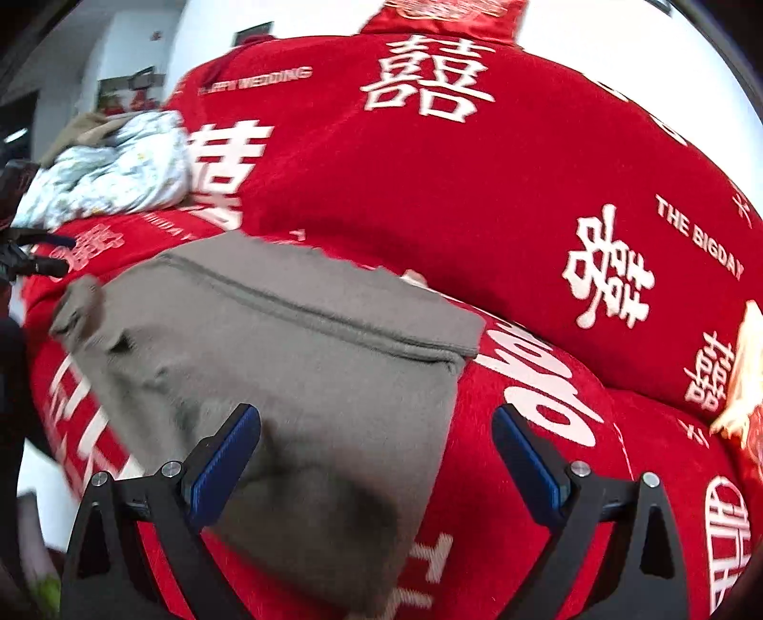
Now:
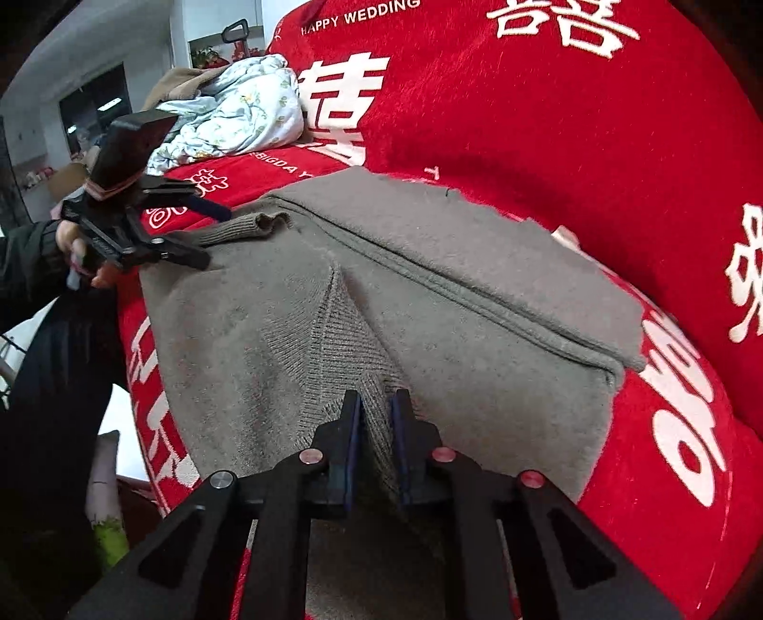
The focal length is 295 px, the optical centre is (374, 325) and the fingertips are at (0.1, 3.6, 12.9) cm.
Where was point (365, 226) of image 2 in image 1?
[244, 280]
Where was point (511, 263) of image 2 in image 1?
[364, 300]
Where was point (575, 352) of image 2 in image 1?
[417, 352]
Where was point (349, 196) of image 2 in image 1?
[229, 256]
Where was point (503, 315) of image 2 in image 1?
[357, 334]
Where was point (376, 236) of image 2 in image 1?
[254, 287]
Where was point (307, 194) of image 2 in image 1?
[197, 256]
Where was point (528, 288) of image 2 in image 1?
[377, 315]
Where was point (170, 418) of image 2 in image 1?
[107, 436]
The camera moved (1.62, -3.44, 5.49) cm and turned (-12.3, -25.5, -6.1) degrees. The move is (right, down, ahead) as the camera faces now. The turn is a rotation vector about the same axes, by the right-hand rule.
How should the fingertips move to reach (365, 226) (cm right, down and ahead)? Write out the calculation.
In image 1: (244, 280)
Lens distortion: too large to triangulate
Estimated depth ~ 24.5 cm
Right of the camera ~ -0.8 cm
Down from the camera ~ -8.6 cm
From the fingertips = (right, down, depth) - fingertips = (-0.8, -8.6, 24.5) - (0.1, 3.6, 12.9) = (-0.9, -12.2, 11.6) cm
Would closing now pinch that exact spot? no
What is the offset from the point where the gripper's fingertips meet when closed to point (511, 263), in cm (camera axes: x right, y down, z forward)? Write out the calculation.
In image 1: (364, 300)
Lens distortion: too large to triangulate
Estimated depth ~ 22.0 cm
Right of the camera ~ 11.3 cm
Down from the camera ~ -5.1 cm
From the fingertips = (right, down, depth) - fingertips = (11.3, -5.1, 22.0) - (0.1, 3.6, 12.9) = (11.2, -8.7, 9.1) cm
Would closing now pinch that exact spot? no
